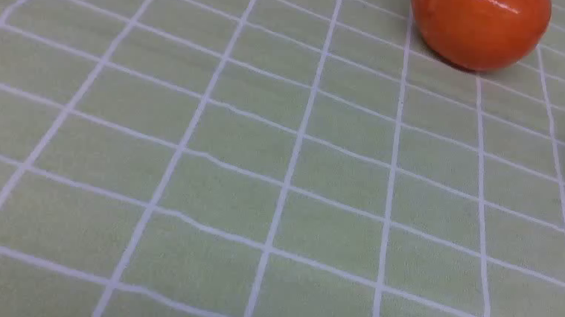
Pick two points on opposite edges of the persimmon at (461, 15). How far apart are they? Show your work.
True span ≈ 7.8 cm
Edges: (413, 15), (551, 15)
Span in the image = 551 − 413 = 138 px
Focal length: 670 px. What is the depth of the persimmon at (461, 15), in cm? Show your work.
Depth = focal length × true span / span in the image = 670 × 7.8 / 138 = 37.9 cm
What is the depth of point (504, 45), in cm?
38.3
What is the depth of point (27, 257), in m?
0.222
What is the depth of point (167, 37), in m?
0.330
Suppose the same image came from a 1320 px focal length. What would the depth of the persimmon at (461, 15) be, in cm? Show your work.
Depth = focal length × true span / span in the image = 1320 × 7.8 / 138 = 74.6 cm
